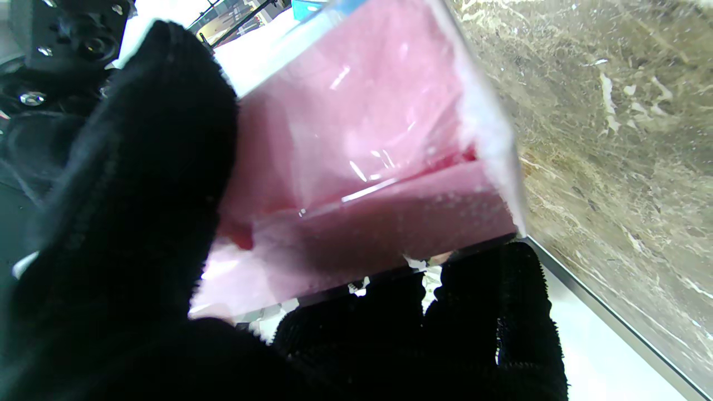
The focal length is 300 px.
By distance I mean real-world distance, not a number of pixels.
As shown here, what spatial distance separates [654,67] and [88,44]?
26.9 cm

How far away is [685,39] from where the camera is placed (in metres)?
0.120

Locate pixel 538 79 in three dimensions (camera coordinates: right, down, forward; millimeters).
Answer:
(125, -89, 213)

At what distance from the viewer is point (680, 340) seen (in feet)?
0.952

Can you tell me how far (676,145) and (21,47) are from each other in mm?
331

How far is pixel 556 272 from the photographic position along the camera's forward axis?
498mm

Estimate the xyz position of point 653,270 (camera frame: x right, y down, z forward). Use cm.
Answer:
(24.4, 5.4, 25.1)

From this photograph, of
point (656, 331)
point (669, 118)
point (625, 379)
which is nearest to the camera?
point (669, 118)

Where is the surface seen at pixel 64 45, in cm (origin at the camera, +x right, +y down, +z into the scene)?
(-14.3, -7.7, 14.3)

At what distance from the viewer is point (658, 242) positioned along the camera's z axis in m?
0.221

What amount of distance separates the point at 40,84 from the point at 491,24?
0.904 ft

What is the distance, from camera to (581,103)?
0.195 metres

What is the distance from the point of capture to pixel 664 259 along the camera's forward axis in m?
0.228

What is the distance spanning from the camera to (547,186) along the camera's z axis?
1.022ft

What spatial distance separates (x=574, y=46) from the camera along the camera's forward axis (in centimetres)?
17.0

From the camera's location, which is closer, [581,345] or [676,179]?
[676,179]

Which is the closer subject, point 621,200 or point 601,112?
point 601,112

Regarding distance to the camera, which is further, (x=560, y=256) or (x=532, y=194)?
(x=560, y=256)

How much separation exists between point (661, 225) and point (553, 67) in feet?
0.435

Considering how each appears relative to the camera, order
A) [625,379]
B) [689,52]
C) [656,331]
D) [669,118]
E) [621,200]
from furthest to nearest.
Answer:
[625,379] > [656,331] > [621,200] > [669,118] > [689,52]

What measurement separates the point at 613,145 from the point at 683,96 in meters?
0.063

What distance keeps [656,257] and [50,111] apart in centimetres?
42.1

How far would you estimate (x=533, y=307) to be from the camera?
115 mm
